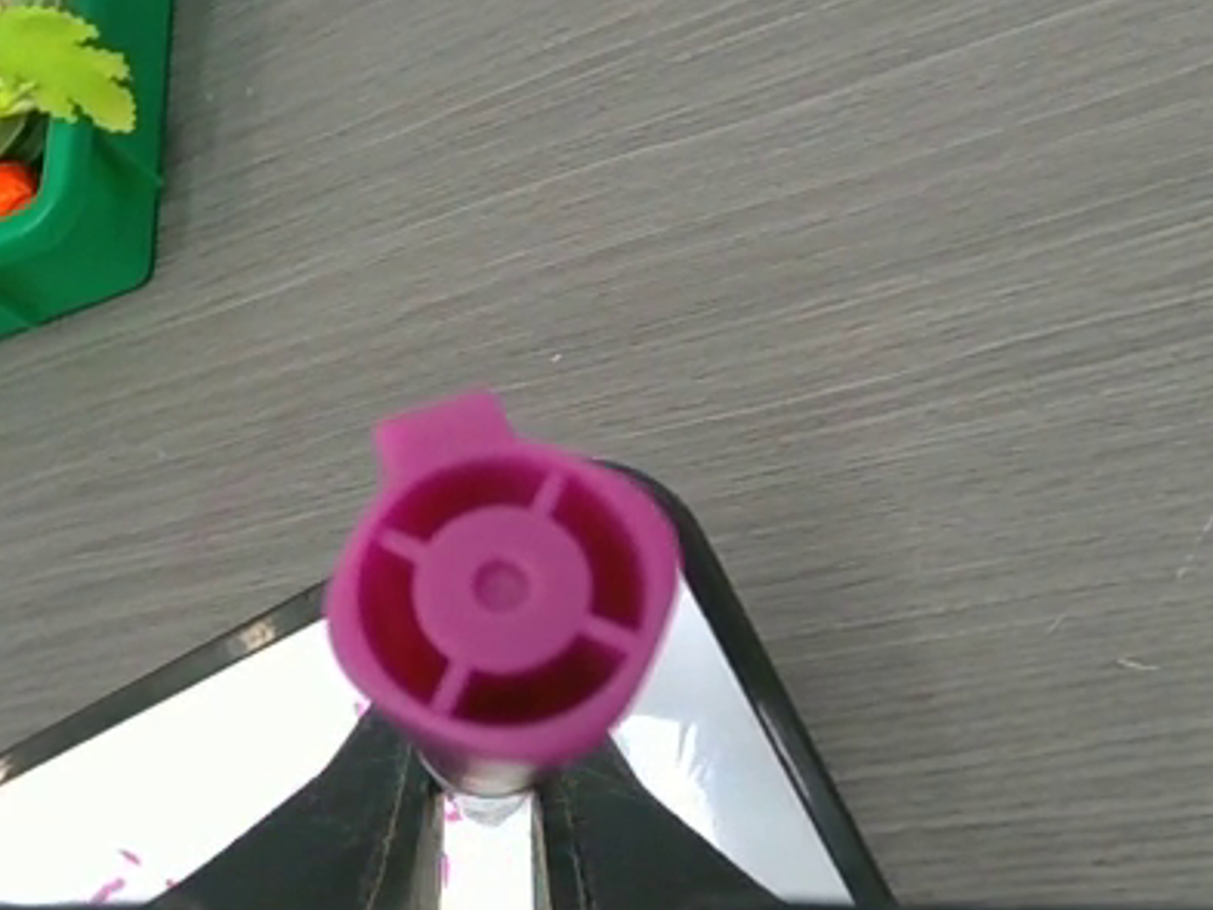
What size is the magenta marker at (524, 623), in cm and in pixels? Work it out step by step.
Physical size ≈ 1.7 cm
Edges: (360, 525), (637, 692)
Size in pixels = √((637 - 360)² + (692 - 525)²) = 323 px
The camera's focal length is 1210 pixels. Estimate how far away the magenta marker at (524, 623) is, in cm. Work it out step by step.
Distance = focal length · physical size / size in pixels = 1210 · 1.7 / 323 = 6.4 cm
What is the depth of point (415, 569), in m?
0.063
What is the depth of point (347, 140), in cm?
43.8
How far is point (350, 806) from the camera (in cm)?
10.0
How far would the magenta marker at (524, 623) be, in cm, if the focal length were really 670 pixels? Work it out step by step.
Distance = focal length · physical size / size in pixels = 670 · 1.7 / 323 = 3.5 cm
